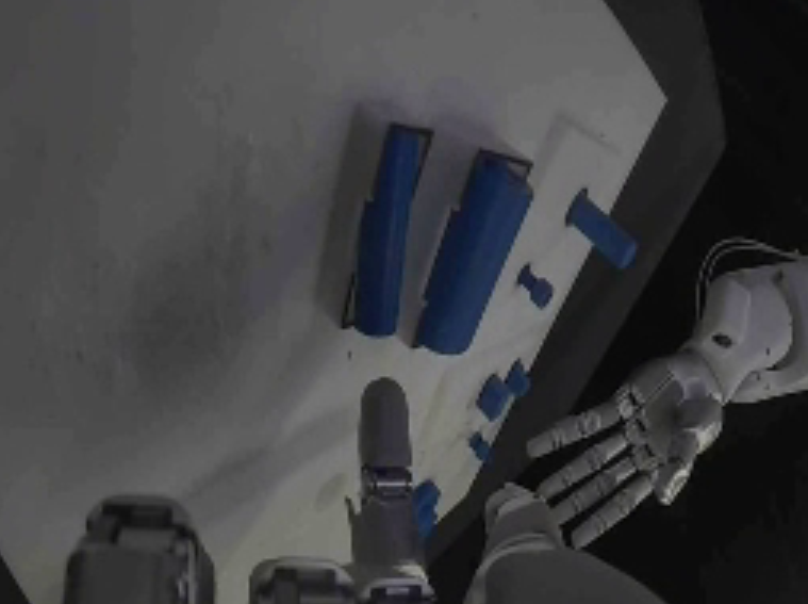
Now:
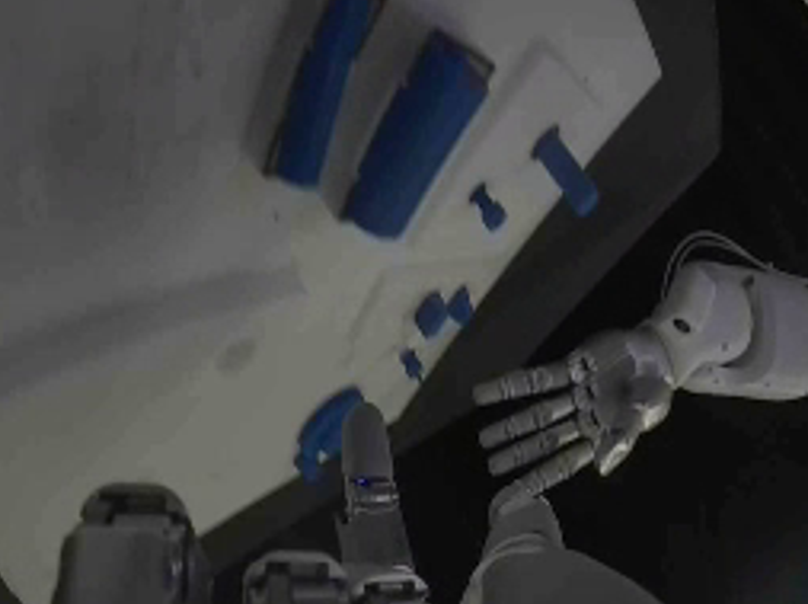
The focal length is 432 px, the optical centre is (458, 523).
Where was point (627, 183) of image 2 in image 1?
[649, 211]
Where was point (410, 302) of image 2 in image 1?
[472, 391]
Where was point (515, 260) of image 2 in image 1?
[558, 319]
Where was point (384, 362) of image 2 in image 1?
[453, 450]
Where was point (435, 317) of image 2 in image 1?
[498, 399]
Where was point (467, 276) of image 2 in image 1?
[519, 350]
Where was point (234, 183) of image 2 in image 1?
[312, 338]
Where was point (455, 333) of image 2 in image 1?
[511, 404]
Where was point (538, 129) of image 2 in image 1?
[569, 198]
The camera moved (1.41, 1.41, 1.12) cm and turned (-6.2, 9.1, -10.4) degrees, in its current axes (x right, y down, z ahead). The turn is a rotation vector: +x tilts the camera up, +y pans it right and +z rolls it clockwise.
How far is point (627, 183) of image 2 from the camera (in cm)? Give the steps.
Same point in image 1: (649, 211)
Lens distortion: too large to triangulate
Depth ≈ 40.1 cm
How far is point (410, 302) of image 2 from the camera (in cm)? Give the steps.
Same point in image 1: (472, 391)
Lens distortion: too large to triangulate
Depth ≈ 28.9 cm
